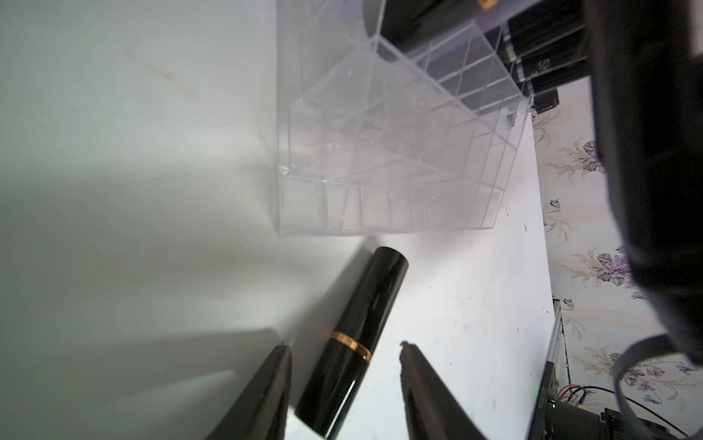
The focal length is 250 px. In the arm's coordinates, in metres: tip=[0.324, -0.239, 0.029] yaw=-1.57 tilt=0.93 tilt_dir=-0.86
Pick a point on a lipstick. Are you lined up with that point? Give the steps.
Lipstick: at (333, 385)
Spot straight below the gripper: (327, 347)
Error right in the image ≈ -0.001 m
Error up in the image ≈ -0.013 m
Image right, in the arm's axes = (cos(yaw), sin(yaw)) = (cos(-1.57), sin(-1.57)) = (0.001, -1.000)
Image up, in the arm's axes = (-sin(yaw), cos(yaw)) = (1.000, 0.001)
Move = error right × image right + error up × image up = -0.001 × (0.001, -1.000) + (-0.013) × (1.000, 0.001) = (-0.013, 0.001) m
Target = tip + move = (0.324, -0.239) + (-0.013, 0.001) = (0.311, -0.238) m
Distance to move = √((-0.013)² + 0.001²) = 0.013 m
Lined up (within 0.02 m)? 0.013 < 0.02, so yes
